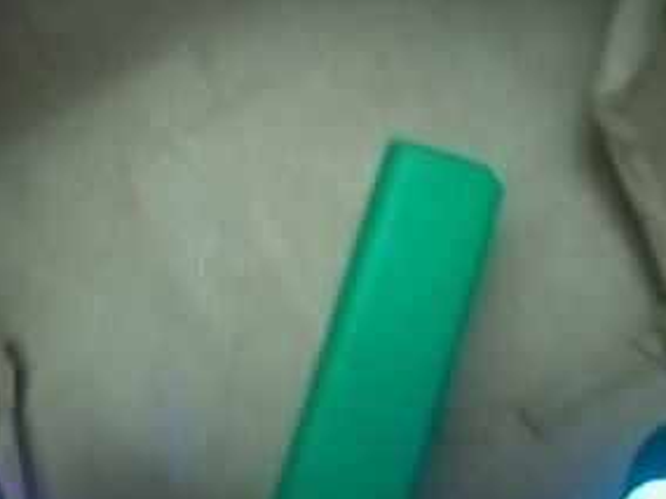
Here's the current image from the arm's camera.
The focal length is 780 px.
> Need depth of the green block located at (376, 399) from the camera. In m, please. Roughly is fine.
Close to 0.09 m.
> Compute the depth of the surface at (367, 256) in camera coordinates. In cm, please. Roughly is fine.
Maybe 9 cm.
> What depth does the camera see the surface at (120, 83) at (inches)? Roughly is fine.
Approximately 5 in.
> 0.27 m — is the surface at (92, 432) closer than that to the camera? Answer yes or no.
Yes.
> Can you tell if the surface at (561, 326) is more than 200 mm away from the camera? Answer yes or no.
No.
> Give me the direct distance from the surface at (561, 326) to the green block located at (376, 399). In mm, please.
Best guess: 40 mm.
